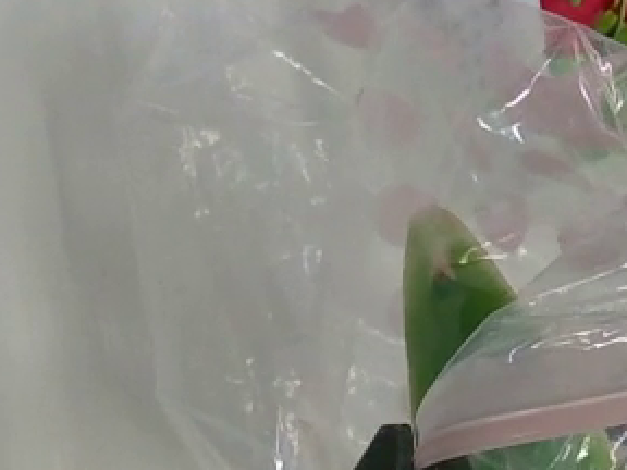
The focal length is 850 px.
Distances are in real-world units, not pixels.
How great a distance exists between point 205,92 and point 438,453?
27.3 centimetres

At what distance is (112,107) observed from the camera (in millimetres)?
342

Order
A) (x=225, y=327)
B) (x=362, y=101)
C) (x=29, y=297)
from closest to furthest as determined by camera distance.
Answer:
1. (x=29, y=297)
2. (x=225, y=327)
3. (x=362, y=101)

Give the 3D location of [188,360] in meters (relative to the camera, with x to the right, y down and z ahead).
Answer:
(-0.049, 0.051, 0.344)

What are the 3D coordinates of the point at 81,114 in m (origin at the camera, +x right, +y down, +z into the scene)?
(-0.085, -0.044, 0.334)

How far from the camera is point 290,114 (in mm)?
393

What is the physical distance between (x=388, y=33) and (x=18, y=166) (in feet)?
0.620

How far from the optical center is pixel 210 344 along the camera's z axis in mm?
350

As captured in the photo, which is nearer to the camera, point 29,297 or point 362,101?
point 29,297

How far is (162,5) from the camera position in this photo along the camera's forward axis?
0.363 m

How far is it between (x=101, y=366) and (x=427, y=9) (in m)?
0.227

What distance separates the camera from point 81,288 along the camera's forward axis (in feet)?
1.058

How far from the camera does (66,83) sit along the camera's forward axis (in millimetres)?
332

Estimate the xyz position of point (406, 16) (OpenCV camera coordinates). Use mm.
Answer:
(45, -104, 422)

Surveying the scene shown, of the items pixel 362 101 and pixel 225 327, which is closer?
pixel 225 327

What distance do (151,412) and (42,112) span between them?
0.384 feet

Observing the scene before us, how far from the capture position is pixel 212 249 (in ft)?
1.177

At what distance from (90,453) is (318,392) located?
0.330 ft

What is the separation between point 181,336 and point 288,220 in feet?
0.238

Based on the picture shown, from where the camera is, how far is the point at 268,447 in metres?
0.355

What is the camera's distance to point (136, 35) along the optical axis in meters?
0.354

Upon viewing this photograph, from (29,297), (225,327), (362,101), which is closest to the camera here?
(29,297)
